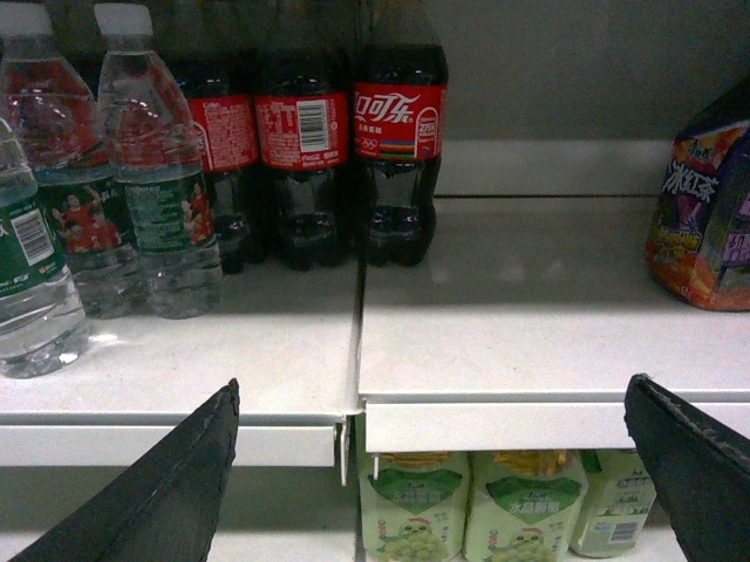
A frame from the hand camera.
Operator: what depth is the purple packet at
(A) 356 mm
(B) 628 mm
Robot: A
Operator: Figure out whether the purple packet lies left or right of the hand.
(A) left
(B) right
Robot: B
